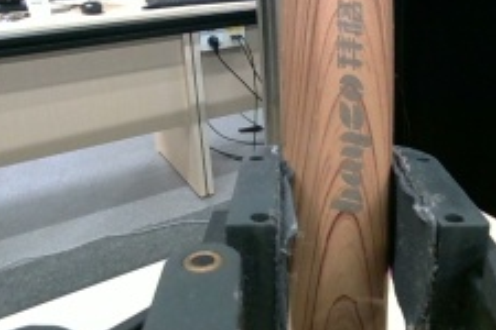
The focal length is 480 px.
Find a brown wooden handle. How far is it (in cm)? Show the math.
Location: (336, 106)
Endpoints: (281, 135), (391, 135)
Apparent size = 391 - 281 = 110 px
True size ≈ 2.3 cm
Distance = focal length · true size / apparent size = 480 · 2.3 / 110 = 10.0 cm
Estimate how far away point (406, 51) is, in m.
1.482
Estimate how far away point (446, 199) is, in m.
0.086
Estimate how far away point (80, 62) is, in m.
1.493
